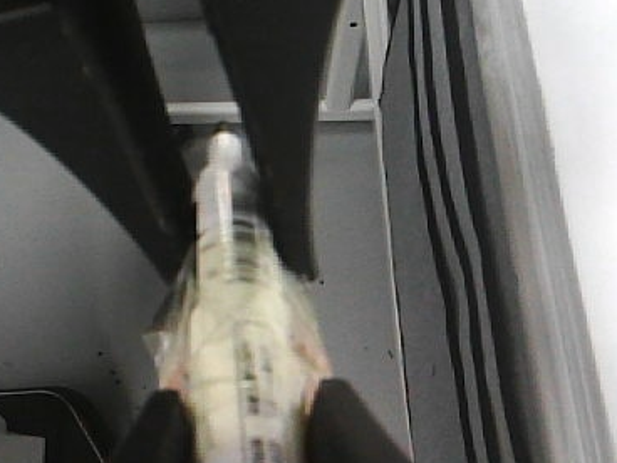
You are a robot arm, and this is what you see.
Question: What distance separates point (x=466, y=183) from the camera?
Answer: 44.1 centimetres

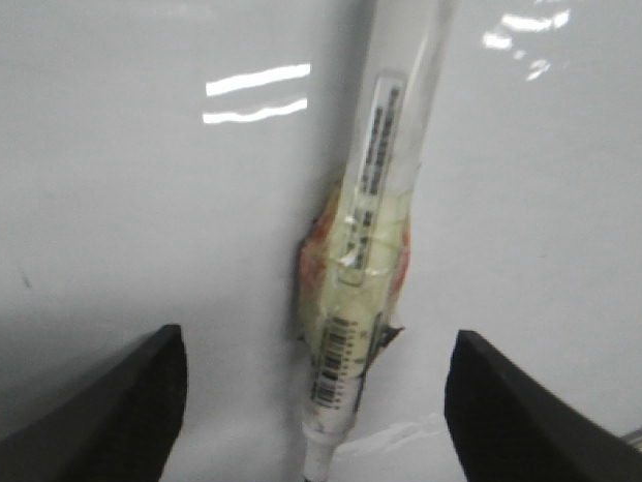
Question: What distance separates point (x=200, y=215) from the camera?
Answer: 12.0 centimetres

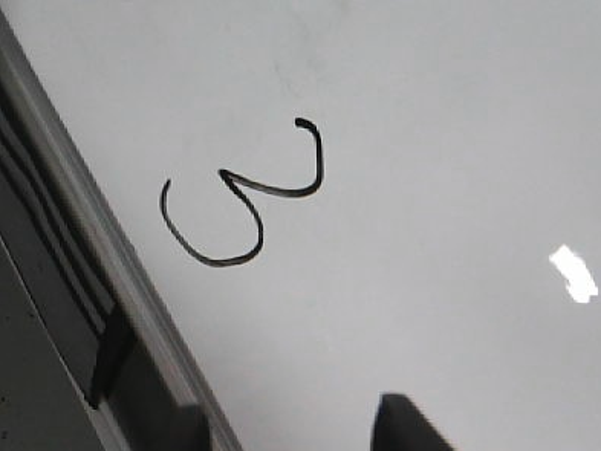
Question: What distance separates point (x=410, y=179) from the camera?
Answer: 30.8 centimetres

